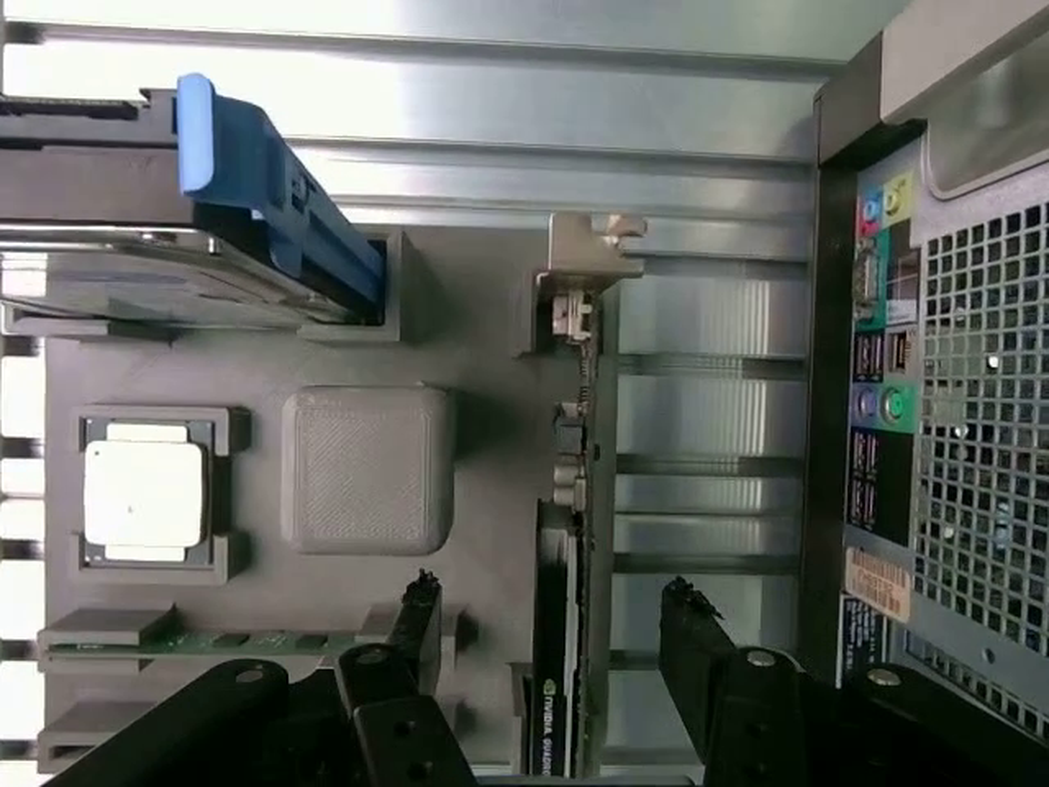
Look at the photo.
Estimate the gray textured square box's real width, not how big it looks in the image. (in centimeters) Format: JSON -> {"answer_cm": 2.8}
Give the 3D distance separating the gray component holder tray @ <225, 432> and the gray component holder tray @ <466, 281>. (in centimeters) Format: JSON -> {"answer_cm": 10.5}
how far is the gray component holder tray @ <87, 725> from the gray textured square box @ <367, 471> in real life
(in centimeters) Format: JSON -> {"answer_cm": 20.8}
